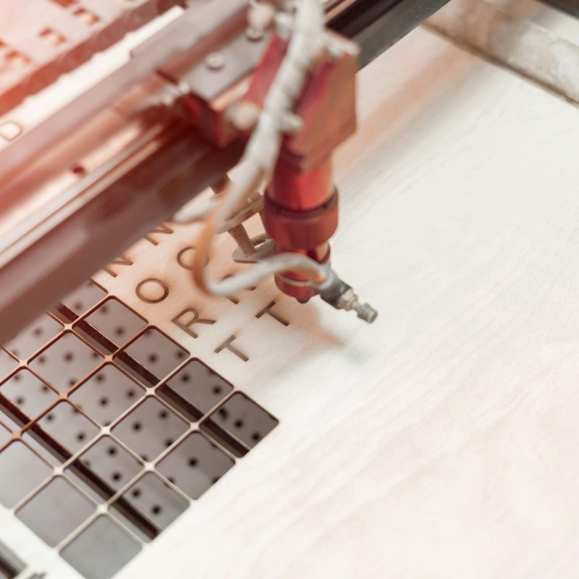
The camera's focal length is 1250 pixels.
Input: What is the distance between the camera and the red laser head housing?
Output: about 60.2 centimetres
